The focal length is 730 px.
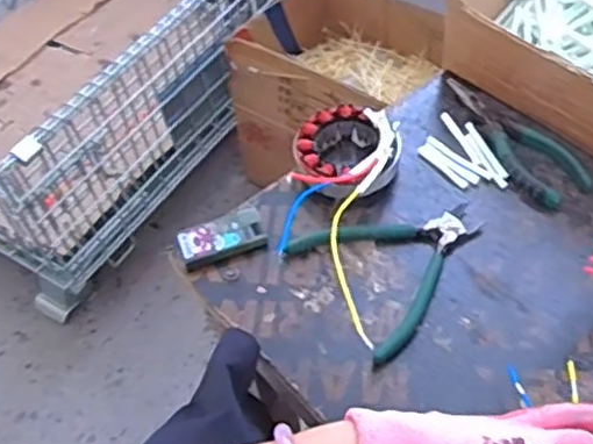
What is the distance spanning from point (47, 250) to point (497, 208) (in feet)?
2.504

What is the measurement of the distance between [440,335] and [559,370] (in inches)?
3.32

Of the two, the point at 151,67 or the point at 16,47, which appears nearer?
the point at 151,67

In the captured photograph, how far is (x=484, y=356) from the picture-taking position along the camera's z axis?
509mm

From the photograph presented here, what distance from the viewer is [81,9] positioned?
5.081ft

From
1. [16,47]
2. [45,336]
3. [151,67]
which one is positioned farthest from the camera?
[16,47]

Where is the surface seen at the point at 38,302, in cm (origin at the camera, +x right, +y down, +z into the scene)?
(-42.8, 13.5, 123.2)

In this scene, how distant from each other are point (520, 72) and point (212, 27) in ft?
2.235

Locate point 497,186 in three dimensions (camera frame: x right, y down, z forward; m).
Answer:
(0.166, -0.029, 0.601)

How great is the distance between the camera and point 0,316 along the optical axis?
1.253 meters

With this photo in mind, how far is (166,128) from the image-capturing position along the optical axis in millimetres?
1182

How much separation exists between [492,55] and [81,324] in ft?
2.859

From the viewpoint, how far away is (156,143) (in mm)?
1173

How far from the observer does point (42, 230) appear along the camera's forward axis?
1052 mm

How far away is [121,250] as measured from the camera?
1.202m

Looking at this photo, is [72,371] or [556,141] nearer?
[556,141]

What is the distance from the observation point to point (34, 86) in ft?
4.684

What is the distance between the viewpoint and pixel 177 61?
1.139m

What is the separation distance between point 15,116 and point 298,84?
586 millimetres

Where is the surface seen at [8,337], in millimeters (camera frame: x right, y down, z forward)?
(-479, 193, 1233)

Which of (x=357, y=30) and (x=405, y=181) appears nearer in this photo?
(x=405, y=181)

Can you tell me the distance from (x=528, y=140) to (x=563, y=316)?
167 millimetres

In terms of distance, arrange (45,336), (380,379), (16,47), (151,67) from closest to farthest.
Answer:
(380,379) < (151,67) < (45,336) < (16,47)
